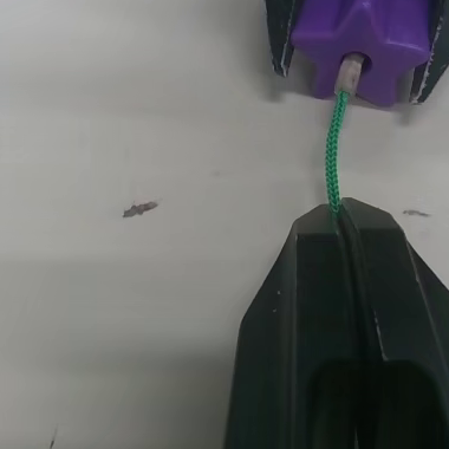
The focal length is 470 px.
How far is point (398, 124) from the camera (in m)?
0.130
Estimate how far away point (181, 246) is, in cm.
10.8
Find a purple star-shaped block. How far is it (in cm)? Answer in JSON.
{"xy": [363, 1], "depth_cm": 10.6}
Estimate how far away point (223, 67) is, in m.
0.140
